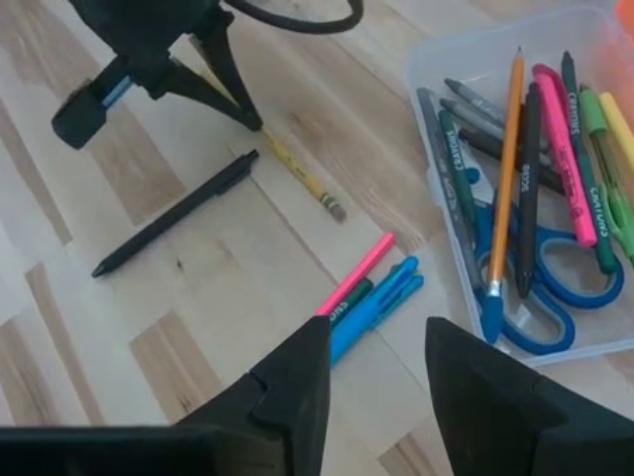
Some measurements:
To set a sponge in the opposite half of the image from the blue-handled scissors, should the robot put it in the left or right half?
=> Left.
Which side should I shove the blue-handled scissors from, left or right, so it slides out of the frame across the more distant side edge?
=> Right.
